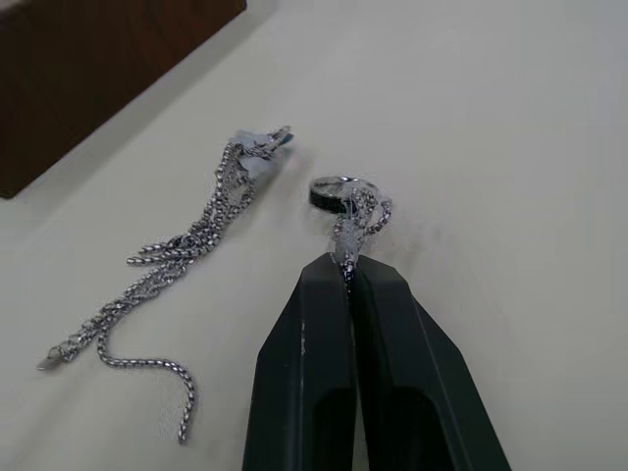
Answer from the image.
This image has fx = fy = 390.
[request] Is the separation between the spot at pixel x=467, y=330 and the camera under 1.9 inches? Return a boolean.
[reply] false
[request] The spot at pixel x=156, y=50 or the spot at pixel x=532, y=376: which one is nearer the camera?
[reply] The spot at pixel x=532, y=376 sits closer.
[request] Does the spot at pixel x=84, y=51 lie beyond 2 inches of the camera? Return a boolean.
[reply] true
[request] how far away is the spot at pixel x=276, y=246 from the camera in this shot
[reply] Depth: 4.6 inches.
